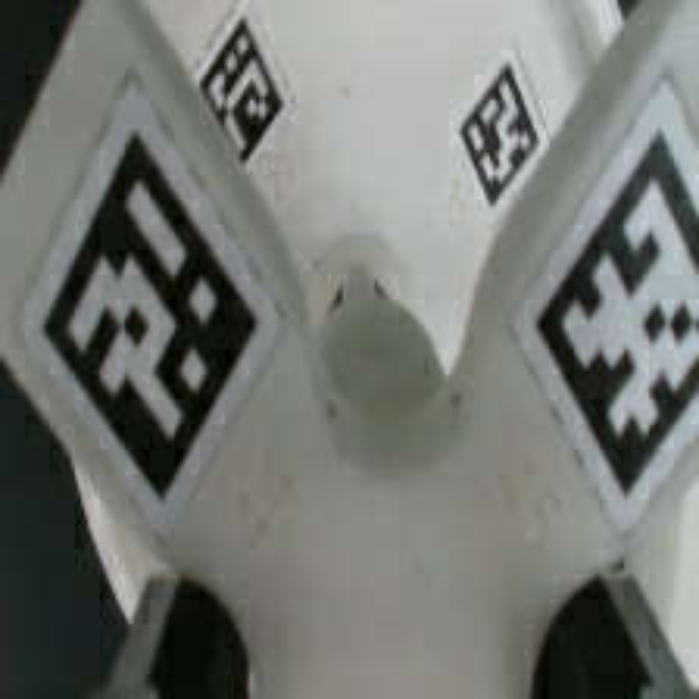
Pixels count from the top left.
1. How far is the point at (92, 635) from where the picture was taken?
About 19.6 centimeters
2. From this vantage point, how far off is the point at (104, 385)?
About 6.4 centimeters
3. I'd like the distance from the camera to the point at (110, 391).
About 6.4 centimeters
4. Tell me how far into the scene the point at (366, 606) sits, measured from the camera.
About 7.2 centimeters
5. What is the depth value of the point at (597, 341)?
About 6.3 centimeters
